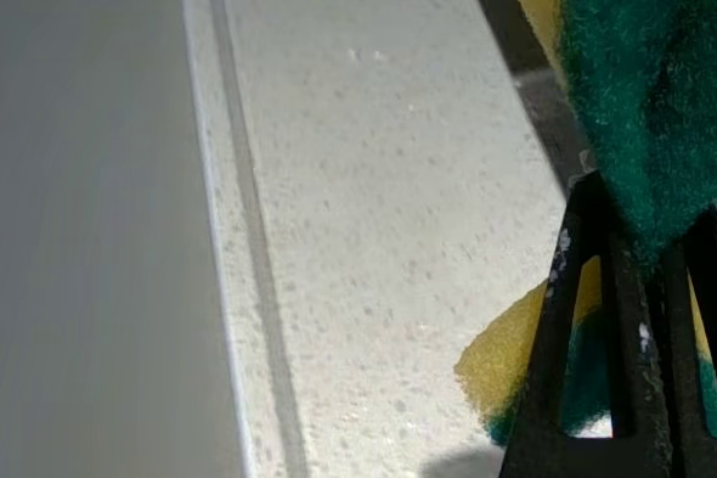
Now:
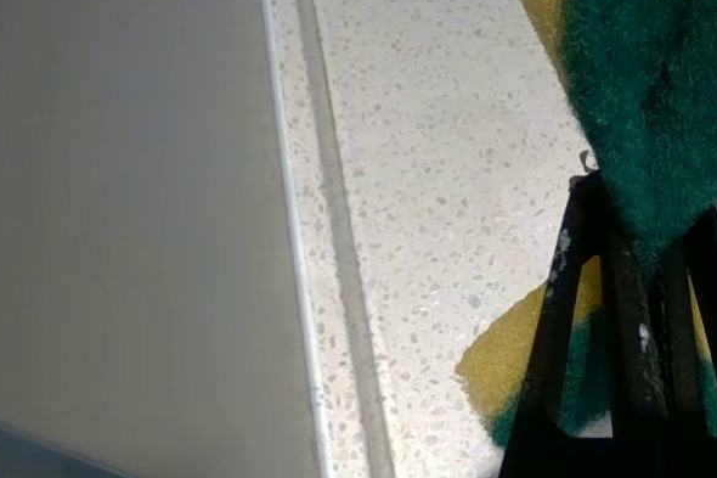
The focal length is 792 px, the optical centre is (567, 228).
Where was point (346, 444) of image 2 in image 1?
out of view
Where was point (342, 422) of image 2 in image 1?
out of view
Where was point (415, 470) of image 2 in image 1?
out of view
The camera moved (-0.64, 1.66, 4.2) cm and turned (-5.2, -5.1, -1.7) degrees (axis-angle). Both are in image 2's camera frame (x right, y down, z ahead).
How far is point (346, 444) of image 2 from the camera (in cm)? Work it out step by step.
Match in image 1: out of view, so can't triangulate
Depth: about 30.3 cm
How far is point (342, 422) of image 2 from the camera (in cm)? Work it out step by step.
Match in image 1: out of view, so can't triangulate
Depth: about 30.7 cm
